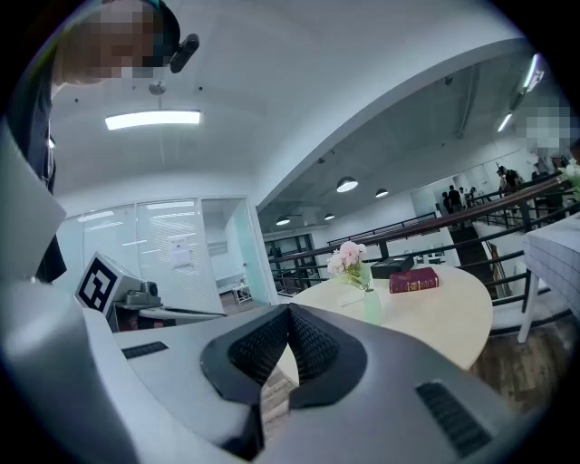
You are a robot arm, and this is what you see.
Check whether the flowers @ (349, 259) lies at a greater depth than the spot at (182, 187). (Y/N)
N

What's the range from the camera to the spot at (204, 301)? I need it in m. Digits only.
1.862

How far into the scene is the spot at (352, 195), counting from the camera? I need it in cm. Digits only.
520.2

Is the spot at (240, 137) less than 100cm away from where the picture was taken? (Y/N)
N

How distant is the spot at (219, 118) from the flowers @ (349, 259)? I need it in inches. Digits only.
109.0

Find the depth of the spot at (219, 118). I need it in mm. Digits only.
1741

